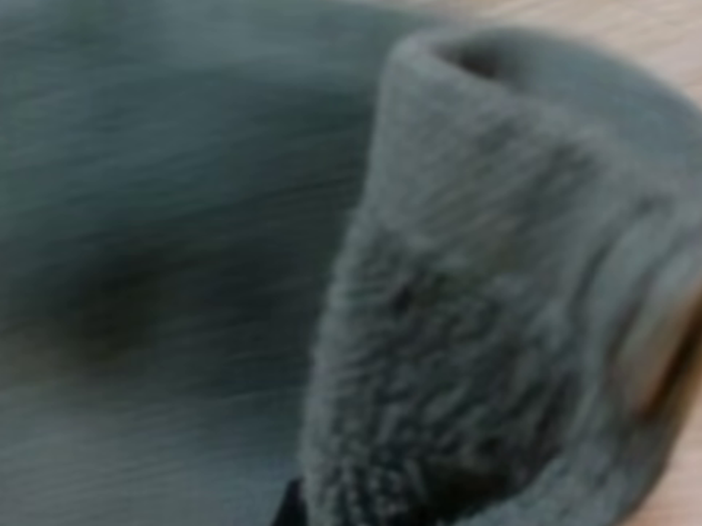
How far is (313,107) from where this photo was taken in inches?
5.22

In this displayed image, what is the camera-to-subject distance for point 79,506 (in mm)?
156

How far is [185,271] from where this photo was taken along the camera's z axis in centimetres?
14.2

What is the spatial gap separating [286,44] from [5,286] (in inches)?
2.36

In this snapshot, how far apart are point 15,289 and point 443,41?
78 millimetres

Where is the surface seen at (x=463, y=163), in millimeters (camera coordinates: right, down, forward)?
(17, -15, 131)

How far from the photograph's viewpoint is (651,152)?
0.137 meters

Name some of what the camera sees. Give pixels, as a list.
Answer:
- towel (504, 322)

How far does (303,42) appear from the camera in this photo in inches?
5.12

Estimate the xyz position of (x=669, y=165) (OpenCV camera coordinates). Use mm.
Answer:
(48, -15, 137)

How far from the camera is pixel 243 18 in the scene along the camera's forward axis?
12.9cm

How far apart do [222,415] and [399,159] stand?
0.055m

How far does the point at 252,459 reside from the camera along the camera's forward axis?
0.155 m

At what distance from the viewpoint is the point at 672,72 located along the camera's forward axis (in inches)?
5.69

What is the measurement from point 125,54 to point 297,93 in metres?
0.026
